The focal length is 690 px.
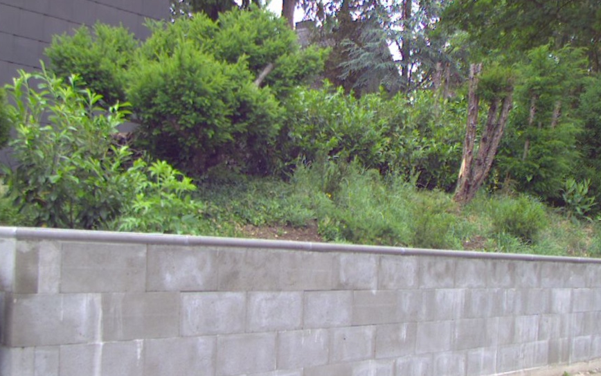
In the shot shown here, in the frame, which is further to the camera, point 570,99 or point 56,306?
point 570,99

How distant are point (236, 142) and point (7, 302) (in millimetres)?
4665

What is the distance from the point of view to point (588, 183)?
13.3m

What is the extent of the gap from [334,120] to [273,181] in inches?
84.7

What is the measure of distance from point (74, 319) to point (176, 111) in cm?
315

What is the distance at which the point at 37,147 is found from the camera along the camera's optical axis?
4993 mm

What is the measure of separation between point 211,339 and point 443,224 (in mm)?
4185

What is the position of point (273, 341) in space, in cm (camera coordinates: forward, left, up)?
(433, 17, -95)

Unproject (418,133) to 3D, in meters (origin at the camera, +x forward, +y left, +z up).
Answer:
(11.62, -1.93, 0.83)

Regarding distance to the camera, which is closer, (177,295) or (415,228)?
(177,295)

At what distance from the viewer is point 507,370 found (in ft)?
20.8

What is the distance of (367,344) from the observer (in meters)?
4.96

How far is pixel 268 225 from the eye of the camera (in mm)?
6881

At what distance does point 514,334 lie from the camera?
6432 millimetres

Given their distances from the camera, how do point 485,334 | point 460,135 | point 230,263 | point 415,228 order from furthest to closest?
point 460,135, point 415,228, point 485,334, point 230,263

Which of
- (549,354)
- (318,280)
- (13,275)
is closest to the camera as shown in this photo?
(13,275)

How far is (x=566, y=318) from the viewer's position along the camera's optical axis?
23.4ft

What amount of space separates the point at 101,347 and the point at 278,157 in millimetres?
5828

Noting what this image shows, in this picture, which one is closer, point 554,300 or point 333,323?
point 333,323

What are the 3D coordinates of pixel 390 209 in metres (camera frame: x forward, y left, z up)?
(8.76, -1.12, -0.27)

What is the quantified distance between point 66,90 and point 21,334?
2.93 metres

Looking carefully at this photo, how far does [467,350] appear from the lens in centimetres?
585

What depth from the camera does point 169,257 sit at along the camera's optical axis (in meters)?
3.81
